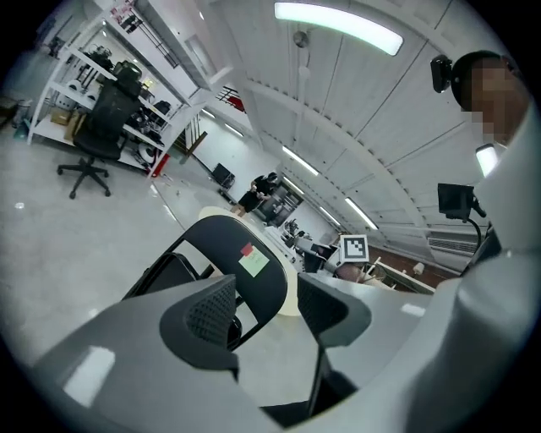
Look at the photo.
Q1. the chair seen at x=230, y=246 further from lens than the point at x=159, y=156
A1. no

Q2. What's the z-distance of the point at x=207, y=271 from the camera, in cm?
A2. 106.5 cm

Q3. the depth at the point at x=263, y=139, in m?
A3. 4.396 m

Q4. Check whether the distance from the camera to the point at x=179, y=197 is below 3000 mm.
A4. yes

